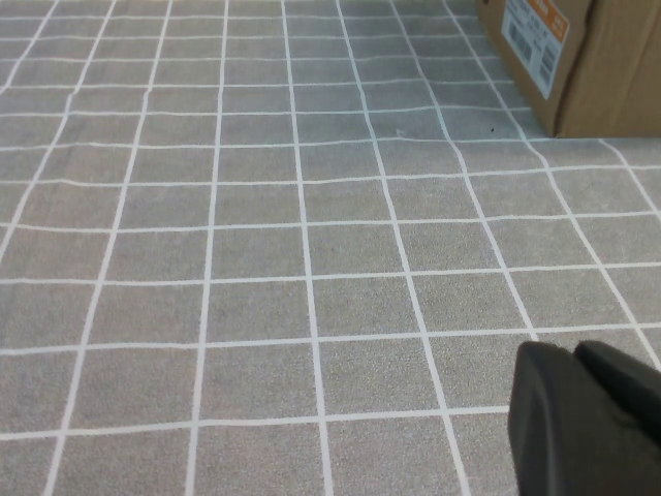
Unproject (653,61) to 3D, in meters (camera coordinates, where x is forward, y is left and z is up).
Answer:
(0.368, -0.190, 0.117)

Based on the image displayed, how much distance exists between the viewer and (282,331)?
279 mm

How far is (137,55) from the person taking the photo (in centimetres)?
47.5

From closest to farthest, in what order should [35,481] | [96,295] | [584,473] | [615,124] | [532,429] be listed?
[584,473], [532,429], [35,481], [96,295], [615,124]

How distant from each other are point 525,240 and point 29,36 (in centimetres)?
41.0

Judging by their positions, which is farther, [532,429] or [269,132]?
[269,132]

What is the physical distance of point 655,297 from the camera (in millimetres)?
300

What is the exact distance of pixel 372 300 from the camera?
0.964 ft

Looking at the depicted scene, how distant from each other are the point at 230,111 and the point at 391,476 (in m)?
0.273

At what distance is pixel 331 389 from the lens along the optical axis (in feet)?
0.843

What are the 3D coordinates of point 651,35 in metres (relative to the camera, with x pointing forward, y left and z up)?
(0.357, -0.183, 0.128)

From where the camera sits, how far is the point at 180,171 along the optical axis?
0.367 metres

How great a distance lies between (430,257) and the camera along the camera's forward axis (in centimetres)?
31.6

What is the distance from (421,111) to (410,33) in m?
0.122

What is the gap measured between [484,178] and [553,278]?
0.084 metres

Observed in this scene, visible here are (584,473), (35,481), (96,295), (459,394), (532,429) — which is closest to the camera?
(584,473)

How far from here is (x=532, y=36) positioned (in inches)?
16.42

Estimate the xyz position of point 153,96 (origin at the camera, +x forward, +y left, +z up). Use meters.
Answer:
(0.429, 0.118, 0.113)

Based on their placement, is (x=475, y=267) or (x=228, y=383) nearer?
(x=228, y=383)

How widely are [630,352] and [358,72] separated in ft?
0.916

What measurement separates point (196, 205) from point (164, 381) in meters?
0.118

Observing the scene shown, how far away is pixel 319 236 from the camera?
1.072 feet

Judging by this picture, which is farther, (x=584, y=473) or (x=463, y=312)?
(x=463, y=312)
